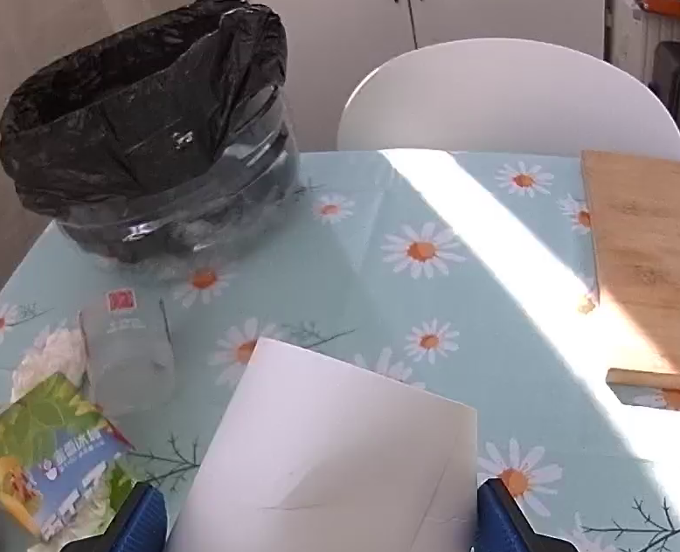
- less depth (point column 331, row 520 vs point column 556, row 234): point column 331, row 520
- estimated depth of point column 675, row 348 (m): 0.305
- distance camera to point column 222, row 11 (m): 0.458
